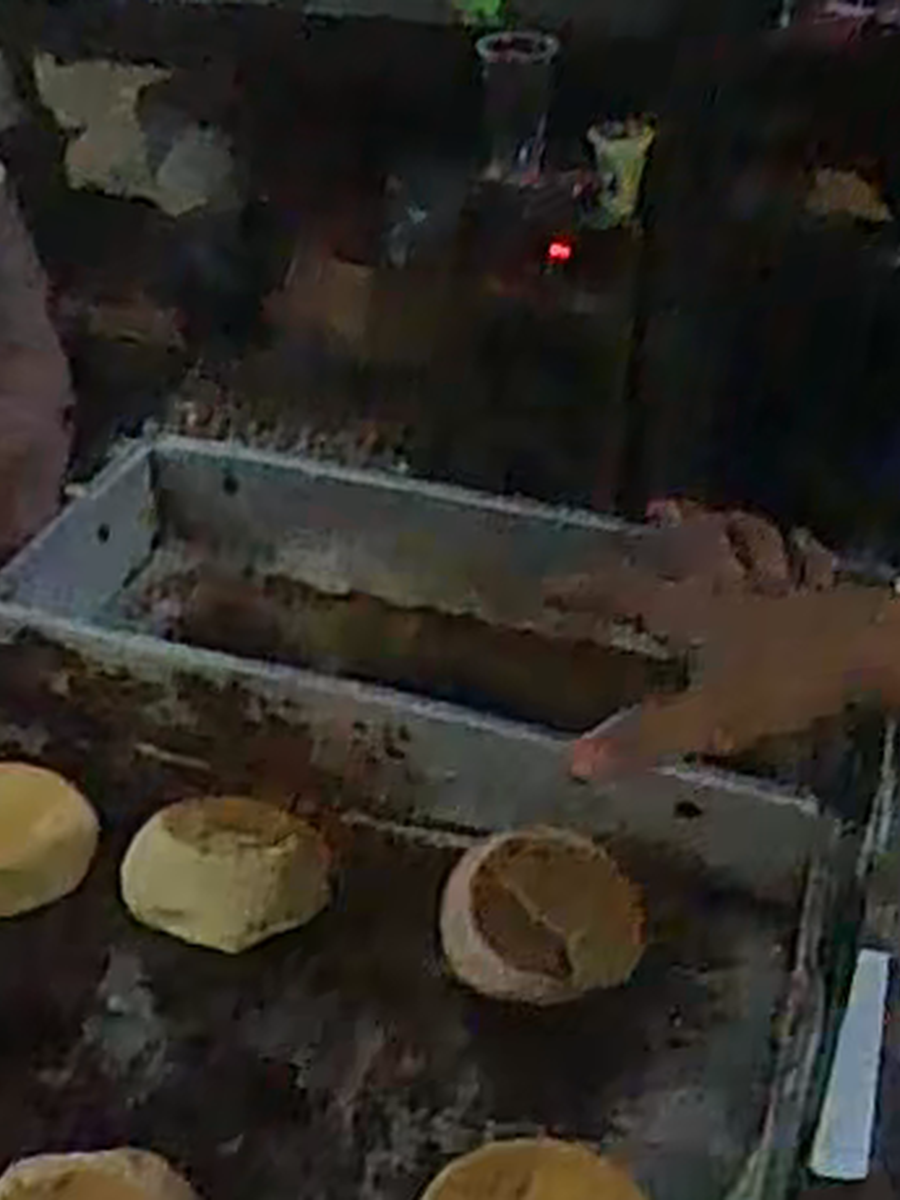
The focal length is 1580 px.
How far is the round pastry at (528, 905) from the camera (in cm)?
59.7
